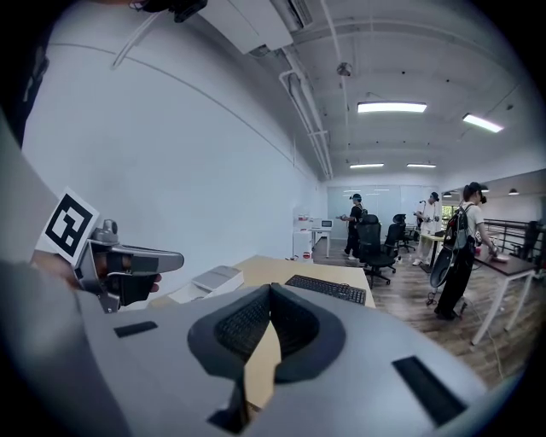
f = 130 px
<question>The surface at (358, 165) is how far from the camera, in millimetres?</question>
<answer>3753 mm.</answer>
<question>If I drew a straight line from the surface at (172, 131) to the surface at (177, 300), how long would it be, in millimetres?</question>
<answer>929 mm.</answer>
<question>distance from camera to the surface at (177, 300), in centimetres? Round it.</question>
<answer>48 cm.</answer>
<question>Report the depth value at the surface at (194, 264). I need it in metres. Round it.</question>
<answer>0.74 m.</answer>
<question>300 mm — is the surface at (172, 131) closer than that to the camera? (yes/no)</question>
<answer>No.</answer>
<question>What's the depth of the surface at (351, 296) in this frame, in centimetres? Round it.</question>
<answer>52 cm.</answer>
